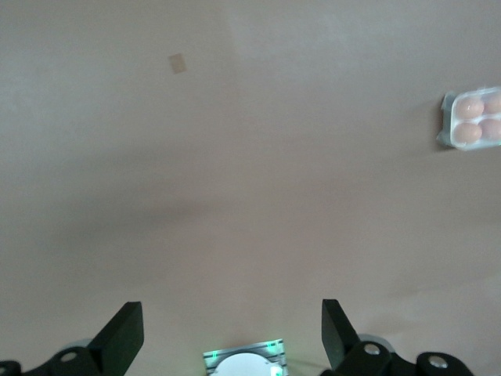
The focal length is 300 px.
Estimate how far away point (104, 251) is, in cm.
62.0
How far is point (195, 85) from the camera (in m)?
0.534
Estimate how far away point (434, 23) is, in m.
0.530
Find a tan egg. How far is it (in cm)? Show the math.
Position in the image: (466, 132)
Opposite edges: (467, 122), (467, 143)
Size in pixels = 143 - 122 = 21 px
Physical size ~ 3.8 cm
Distance from the camera = focal length * physical size / size in pixels = 300 * 3.8 / 21 = 54.3 cm
